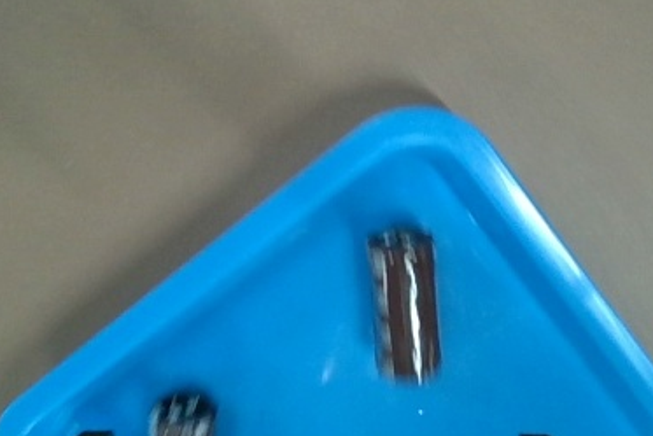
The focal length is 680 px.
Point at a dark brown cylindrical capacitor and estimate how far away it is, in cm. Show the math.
Position in the image: (401, 254)
Edges: (399, 229), (409, 380)
Size in the image = √((409 − 399)² + (380 − 229)²) = 151 px
Actual size ≈ 6.6 cm
Distance from the camera = focal length × actual size / size in the image = 680 × 6.6 / 151 = 29.7 cm
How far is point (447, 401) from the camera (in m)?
0.329
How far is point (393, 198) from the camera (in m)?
0.302
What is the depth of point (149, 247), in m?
0.308
